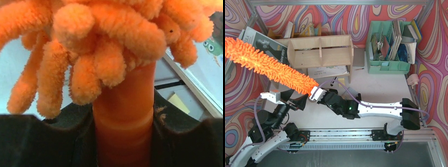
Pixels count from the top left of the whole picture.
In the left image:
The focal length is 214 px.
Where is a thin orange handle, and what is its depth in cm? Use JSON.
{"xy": [123, 115], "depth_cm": 7.3}
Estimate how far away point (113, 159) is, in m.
0.084
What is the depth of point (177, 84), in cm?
47.0
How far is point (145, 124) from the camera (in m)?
0.078
